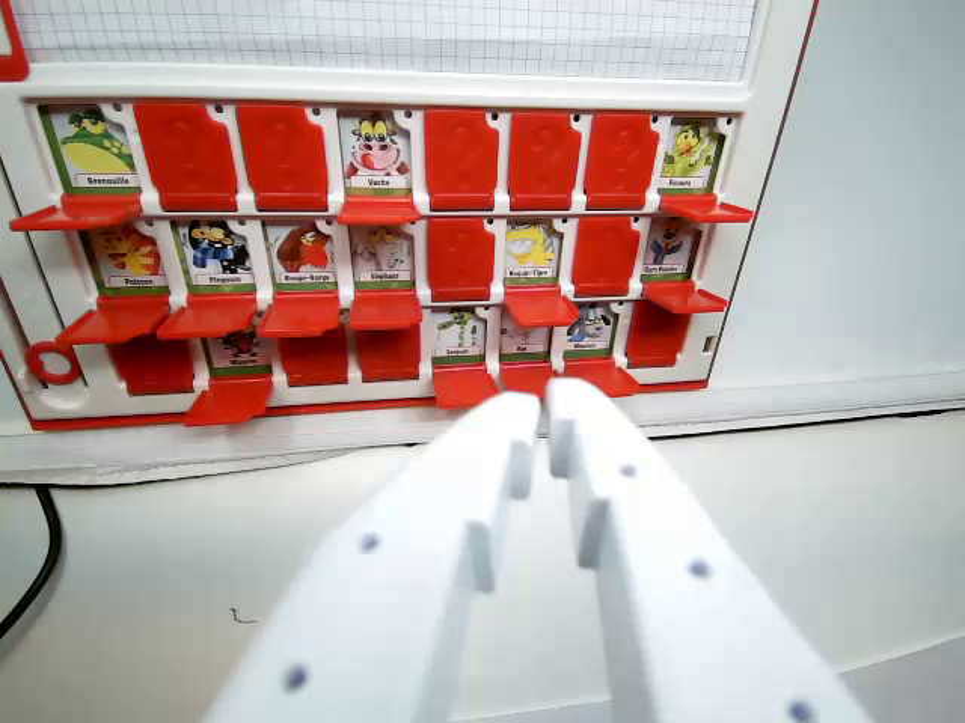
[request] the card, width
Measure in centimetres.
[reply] About 2.4 cm.
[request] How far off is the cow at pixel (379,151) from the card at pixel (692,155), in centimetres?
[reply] About 12.8 cm.
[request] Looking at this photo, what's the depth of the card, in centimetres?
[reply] About 21.7 cm.
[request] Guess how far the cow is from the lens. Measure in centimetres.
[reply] About 19.4 cm.
